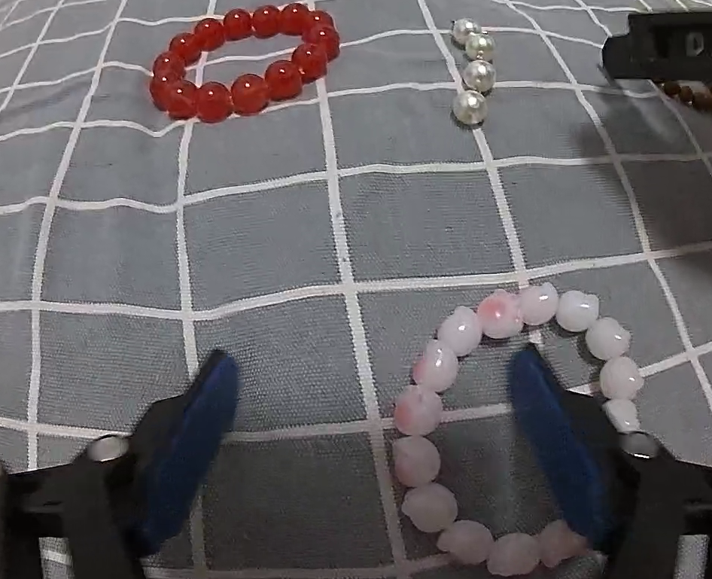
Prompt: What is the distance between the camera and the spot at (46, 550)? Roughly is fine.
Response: The estimated depth of the spot at (46, 550) from the camera is 4 inches.

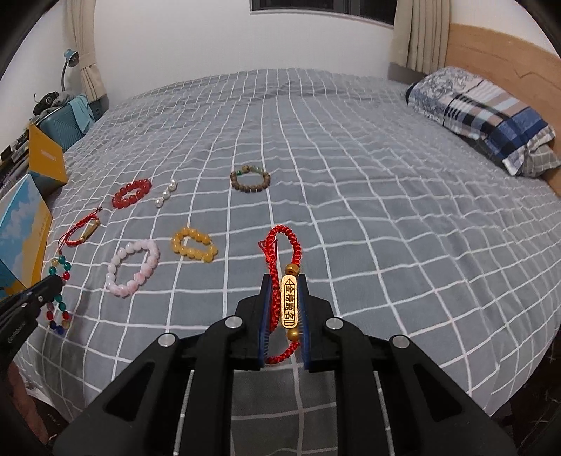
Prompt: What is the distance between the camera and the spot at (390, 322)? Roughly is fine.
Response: The estimated depth of the spot at (390, 322) from the camera is 6 inches.

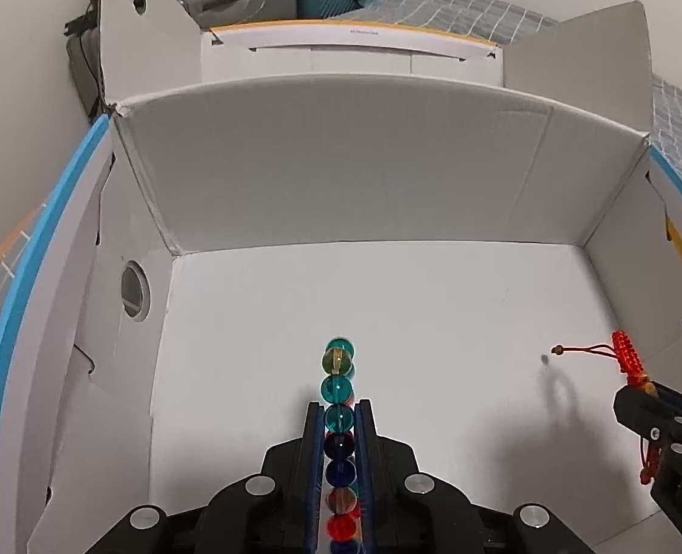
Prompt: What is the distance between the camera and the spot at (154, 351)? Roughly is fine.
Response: The estimated depth of the spot at (154, 351) from the camera is 8 inches.

